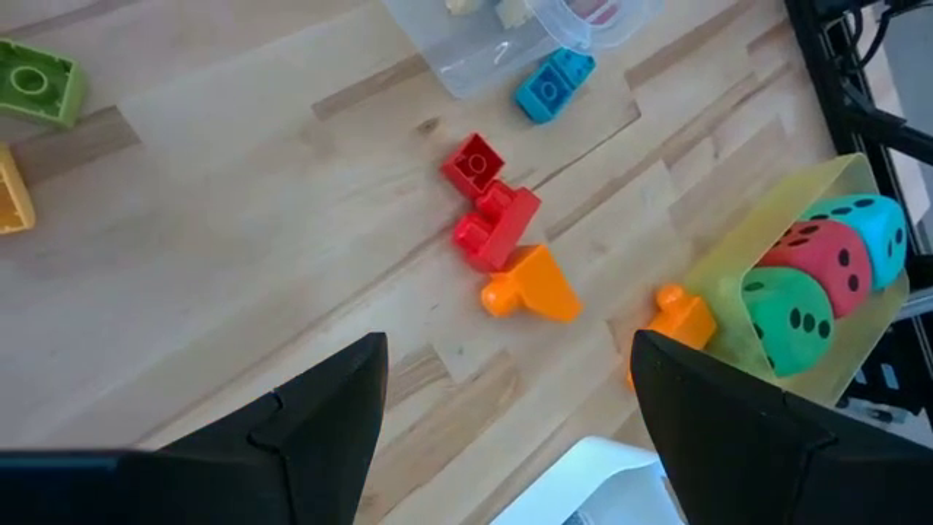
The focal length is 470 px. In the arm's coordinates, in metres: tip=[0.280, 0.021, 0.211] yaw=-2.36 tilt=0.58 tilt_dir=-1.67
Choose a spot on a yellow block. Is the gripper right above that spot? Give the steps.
Yellow block: at (12, 196)
Going straight down, the gripper lands at: (333, 299)
Offset right in the picture: about -0.154 m
Offset up in the picture: about 0.055 m
Picture right, in the arm's axes = (cos(yaw), sin(yaw)) = (cos(-2.36), sin(-2.36)) = (-0.710, -0.704)
Picture up, in the arm's axes = (-sin(yaw), cos(yaw)) = (0.704, -0.710)
Move = offset right * picture right + offset up * picture up = -0.154 * (-0.710, -0.704) + 0.055 * (0.704, -0.710) = (0.148, 0.069) m
New position = tip + move = (0.280, 0.021) + (0.148, 0.069) = (0.428, 0.090) m
Distance to move = sqrt(0.148^2 + 0.069^2) = 0.163 m
Lined up (within 0.02 m)? 0.163 >= 0.02, so no
